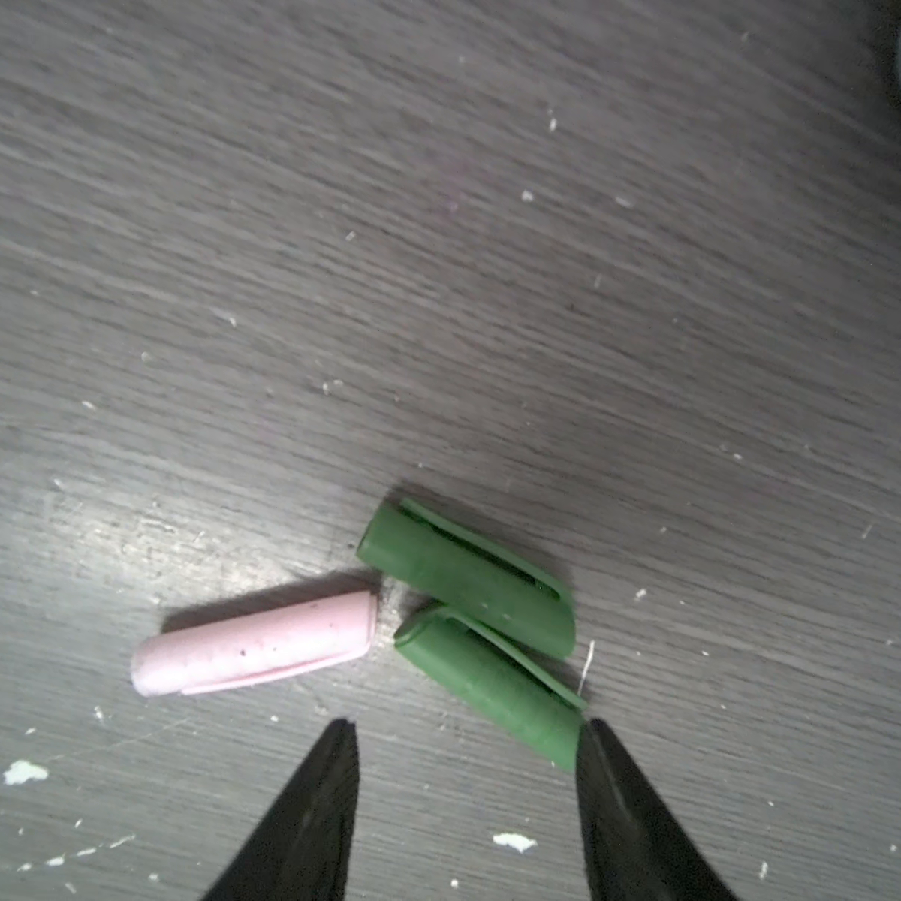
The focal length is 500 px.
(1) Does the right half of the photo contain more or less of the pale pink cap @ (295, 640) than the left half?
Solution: Less
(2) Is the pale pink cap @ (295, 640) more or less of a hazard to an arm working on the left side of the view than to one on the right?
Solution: More
